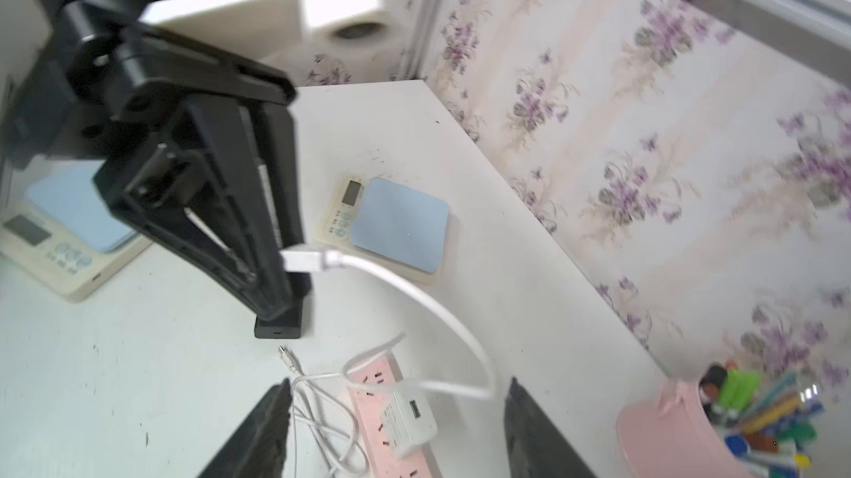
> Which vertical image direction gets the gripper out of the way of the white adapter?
Up
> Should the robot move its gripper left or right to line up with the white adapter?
Right
